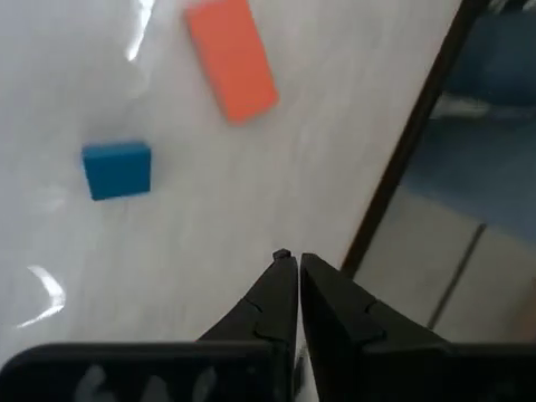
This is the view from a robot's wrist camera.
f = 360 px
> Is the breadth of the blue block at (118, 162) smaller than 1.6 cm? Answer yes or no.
No
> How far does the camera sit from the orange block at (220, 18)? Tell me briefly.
I'd estimate 17.4 cm.
